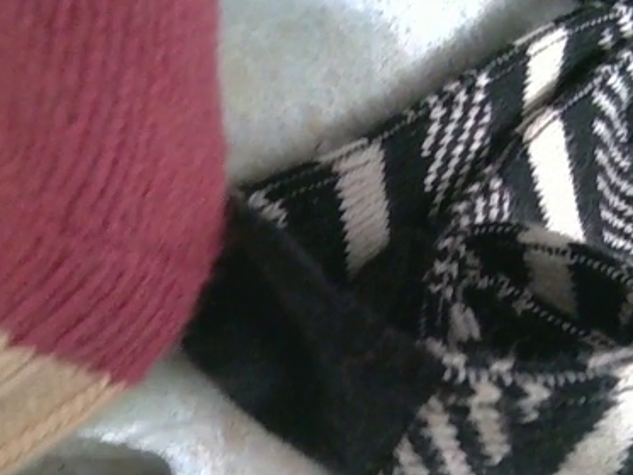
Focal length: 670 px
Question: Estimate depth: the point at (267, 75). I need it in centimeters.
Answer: Approximately 9.7 cm.

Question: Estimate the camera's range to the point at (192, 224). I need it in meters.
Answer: Approximately 0.064 m.

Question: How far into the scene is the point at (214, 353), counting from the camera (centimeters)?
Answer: Approximately 9.3 cm.

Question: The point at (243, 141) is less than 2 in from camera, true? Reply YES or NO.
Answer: NO.

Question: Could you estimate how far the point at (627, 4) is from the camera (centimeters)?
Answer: Approximately 13.2 cm.

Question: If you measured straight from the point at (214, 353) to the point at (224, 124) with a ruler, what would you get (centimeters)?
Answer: Approximately 3.1 cm.

